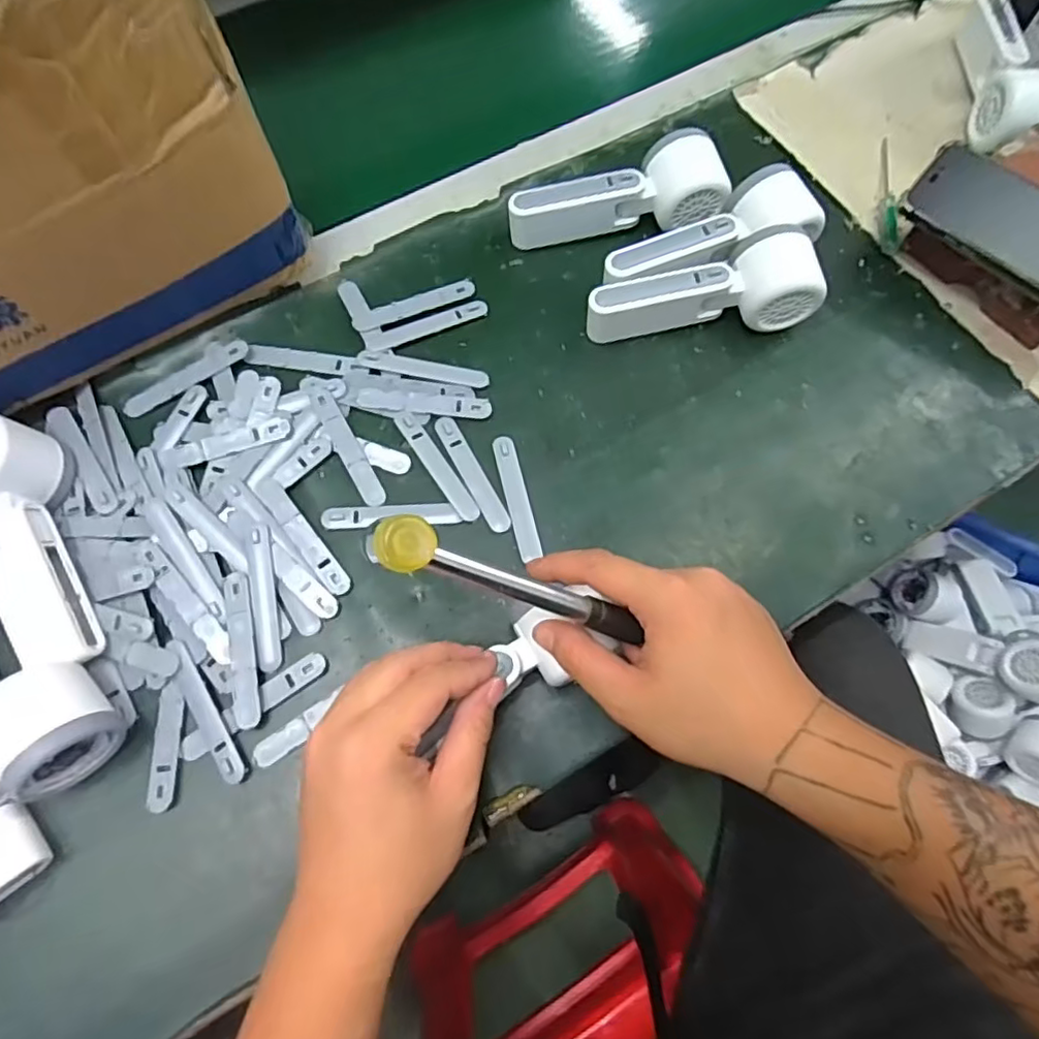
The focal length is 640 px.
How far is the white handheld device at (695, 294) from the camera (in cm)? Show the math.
Edge pixels: (588, 338), (822, 267)
True size ~ 17.7 cm
Apparent size = sqrt((822 - 588)**2 + (338 - 267)**2) = 245 px
Depth = focal length * true size / apparent size = 640 * 17.7 / 245 = 46.2 cm
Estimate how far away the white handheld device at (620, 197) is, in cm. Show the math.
Edge pixels: (511, 241), (723, 162)
True size ~ 17.4 cm
Apparent size = sqrt((723 - 511)**2 + (241 - 162)**2) = 226 px
Depth = focal length * true size / apparent size = 640 * 17.4 / 226 = 49.3 cm
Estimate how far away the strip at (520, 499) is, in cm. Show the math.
Edge pixels: (500, 436), (533, 560)
True size ~ 8.7 cm
Apparent size = sqrt((533 - 500)**2 + (560 - 436)**2) = 128 px
Depth = focal length * true size / apparent size = 640 * 8.7 / 128 = 43.5 cm
